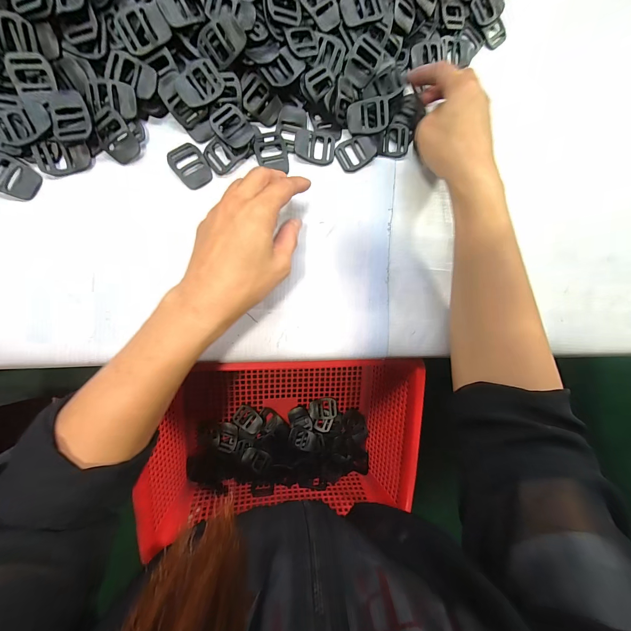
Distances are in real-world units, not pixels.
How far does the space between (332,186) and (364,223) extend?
46 millimetres

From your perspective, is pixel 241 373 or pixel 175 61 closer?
pixel 175 61

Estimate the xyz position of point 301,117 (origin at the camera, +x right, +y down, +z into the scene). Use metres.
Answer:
(-0.013, -0.184, 0.285)

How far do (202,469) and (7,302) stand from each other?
0.29 metres

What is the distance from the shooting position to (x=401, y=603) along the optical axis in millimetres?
186

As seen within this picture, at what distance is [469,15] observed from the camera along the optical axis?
321 millimetres

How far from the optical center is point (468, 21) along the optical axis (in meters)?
0.32

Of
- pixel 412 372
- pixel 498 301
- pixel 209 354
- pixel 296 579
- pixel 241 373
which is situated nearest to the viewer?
pixel 296 579

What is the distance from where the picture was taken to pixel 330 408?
42.9 cm

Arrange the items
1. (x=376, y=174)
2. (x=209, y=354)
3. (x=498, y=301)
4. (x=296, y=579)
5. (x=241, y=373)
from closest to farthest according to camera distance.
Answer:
(x=296, y=579), (x=498, y=301), (x=209, y=354), (x=376, y=174), (x=241, y=373)

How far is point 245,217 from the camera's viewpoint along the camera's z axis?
0.20 metres

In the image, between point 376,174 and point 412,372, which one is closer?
point 376,174

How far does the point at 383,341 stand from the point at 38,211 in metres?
0.32

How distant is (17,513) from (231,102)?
1.100 feet

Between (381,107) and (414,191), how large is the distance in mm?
82

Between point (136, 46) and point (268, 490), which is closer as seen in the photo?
point (136, 46)

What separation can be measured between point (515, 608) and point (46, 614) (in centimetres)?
26.0

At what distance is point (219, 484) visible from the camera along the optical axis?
16.66 inches

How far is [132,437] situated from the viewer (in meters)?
0.21

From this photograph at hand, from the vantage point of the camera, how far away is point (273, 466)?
0.42m

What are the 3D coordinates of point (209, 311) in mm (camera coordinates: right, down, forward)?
(-68, -3, 198)

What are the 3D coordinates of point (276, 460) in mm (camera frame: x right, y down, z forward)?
(-53, 197, 416)

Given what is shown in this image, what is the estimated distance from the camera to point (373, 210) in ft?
0.99
